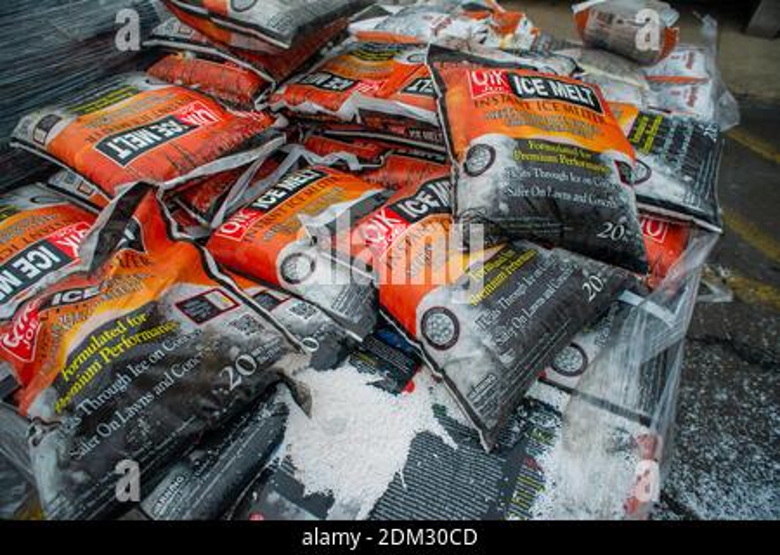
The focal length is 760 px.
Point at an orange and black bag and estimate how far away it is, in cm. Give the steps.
Position in the image: (484, 307)
Edge pixels: (373, 262), (571, 339)
Apparent span = sqrt((571 - 373)^2 + (339 - 262)^2) = 212 px
True span ≈ 29.0 cm
Depth = focal length * true span / apparent span = 760 * 29.0 / 212 = 104.0 cm
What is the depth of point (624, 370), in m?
1.056
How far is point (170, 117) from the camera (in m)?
1.260
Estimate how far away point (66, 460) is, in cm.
89.5
